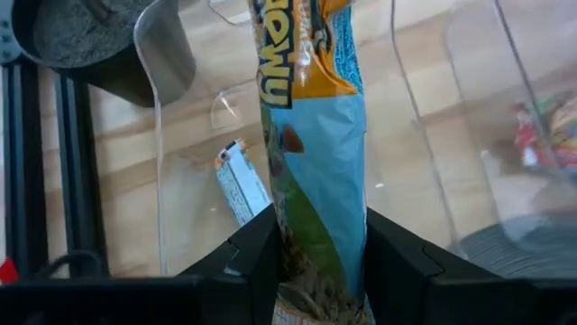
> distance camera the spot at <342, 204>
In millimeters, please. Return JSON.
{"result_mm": 72}
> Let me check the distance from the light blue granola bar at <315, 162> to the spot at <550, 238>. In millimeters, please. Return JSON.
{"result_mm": 263}
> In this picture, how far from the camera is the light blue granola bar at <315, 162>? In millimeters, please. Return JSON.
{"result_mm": 69}
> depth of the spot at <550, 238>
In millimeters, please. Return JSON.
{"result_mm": 229}
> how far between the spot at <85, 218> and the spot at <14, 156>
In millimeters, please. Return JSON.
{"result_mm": 101}
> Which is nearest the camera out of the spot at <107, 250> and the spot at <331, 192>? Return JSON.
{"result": "spot at <331, 192>"}
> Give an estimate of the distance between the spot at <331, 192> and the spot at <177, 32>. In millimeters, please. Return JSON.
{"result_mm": 221}
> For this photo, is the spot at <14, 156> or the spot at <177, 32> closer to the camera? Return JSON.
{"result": "spot at <177, 32>"}
